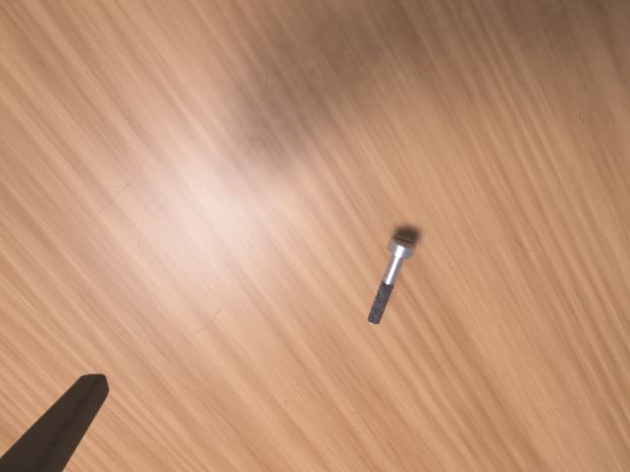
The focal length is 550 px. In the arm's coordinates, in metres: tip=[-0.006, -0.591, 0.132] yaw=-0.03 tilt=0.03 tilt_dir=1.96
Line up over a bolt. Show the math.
Bolt: pixel (390, 274)
Spot straight below the gripper: (370, 250)
Offset right in the picture ≈ 0.005 m
Offset up in the picture ≈ -0.005 m
Picture right, in the arm's axes = (cos(yaw), sin(yaw)) = (cos(-0.03), sin(-0.03)) = (1.000, -0.030)
Picture up, in the arm's axes = (-sin(yaw), cos(yaw)) = (0.030, 1.000)
Move = offset right × picture right + offset up × picture up = 0.005 × (1.000, -0.030) + (-0.005) × (0.030, 1.000) = (0.005, -0.005) m
Target = tip + move = (-0.006, -0.591) + (0.005, -0.005) = (-0.001, -0.596) m
Length of the move = √(0.005² + (-0.005)²) = 0.007 m
Lined up before the move (within 0.02 m)? 0.007 < 0.02, so yes
